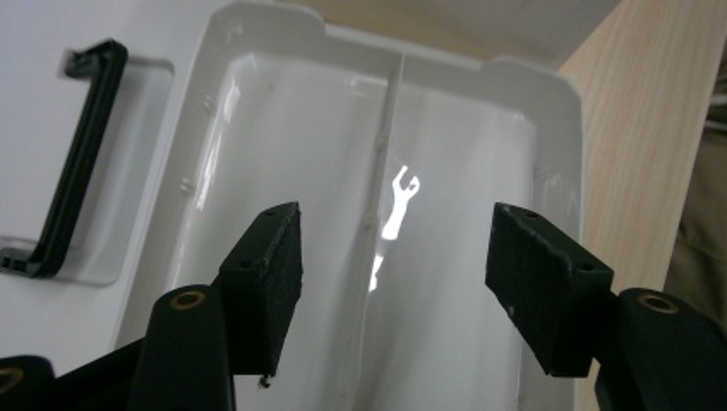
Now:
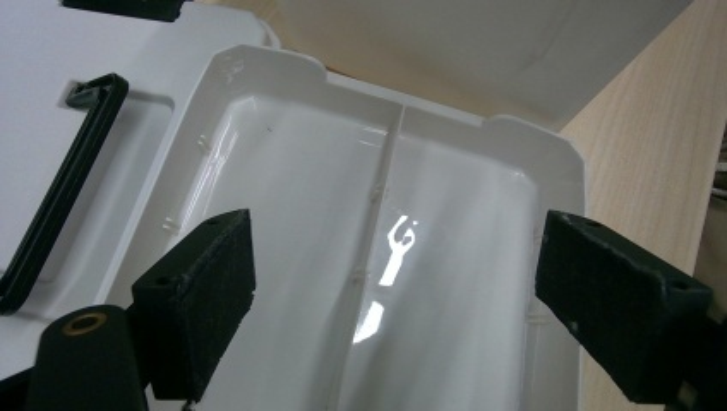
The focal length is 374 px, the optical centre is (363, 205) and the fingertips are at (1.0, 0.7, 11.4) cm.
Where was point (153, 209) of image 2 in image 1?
[171, 173]
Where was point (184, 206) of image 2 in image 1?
[197, 167]
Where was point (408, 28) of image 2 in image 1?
out of view
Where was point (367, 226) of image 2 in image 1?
[375, 175]
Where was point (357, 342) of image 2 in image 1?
[373, 289]
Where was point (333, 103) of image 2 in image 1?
[332, 56]
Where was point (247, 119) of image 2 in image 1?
[248, 77]
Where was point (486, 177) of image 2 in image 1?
[485, 121]
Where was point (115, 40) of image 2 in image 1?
[105, 3]
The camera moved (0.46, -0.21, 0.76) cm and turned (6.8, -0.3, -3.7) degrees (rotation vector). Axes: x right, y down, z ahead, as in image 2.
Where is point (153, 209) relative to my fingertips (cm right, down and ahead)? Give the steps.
In image 1: (171, 173)
Lens distortion: small
With the camera's turn undone = (171, 173) rotated by (-6.8, 0.3, 3.7) degrees = (175, 205)
Parallax in x = 175 - 153 = 22 px
Pixels from centre = 175 - 363 = -188 px
Depth = (focal length * move right - pixels from centre * move ahead) / parallax = (374 * 0.46 - (-188) * 0.76) / 22 = (172.04 - (-142.88)) / 22 = 314.92 / 22 = 14.3 cm
Right of the camera = (x - centre x) * depth / focal length = (153 - 363) * 14.3 / 374 = -8.0 cm
Down from the camera = (y - centre y) * depth / focal length = (209 - 205) * 14.3 / 374 = 0.2 cm
Offset = (right, down, depth) - fingertips = (-8.0, 0.2, 14.3) - (1.0, 0.7, 11.4) = (-9.0, -0.5, 2.9) cm
Between the fingers? no
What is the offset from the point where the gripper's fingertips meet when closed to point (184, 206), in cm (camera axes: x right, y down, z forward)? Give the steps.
In image 1: (197, 167)
Lens distortion: small
With the camera's turn undone = (197, 167) rotated by (-6.8, 0.3, 3.7) degrees = (202, 201)
Parallax in x = 202 - 184 = 18 px
Pixels from centre = 202 - 363 = -161 px
Depth = (focal length * move right - pixels from centre * move ahead) / parallax = (374 * 0.46 - (-161) * 0.76) / 18 = (172.04 - (-122.36)) / 18 = 294.4 / 18 = 16.4 cm
Right of the camera = (x - centre x) * depth / focal length = (184 - 363) * 16.4 / 374 = -7.8 cm
Down from the camera = (y - centre y) * depth / focal length = (206 - 205) * 16.4 / 374 = 0.0 cm
Offset = (right, down, depth) - fingertips = (-7.8, 0.0, 16.4) - (1.0, 0.7, 11.4) = (-8.8, -0.7, 5.0) cm
Between the fingers? no
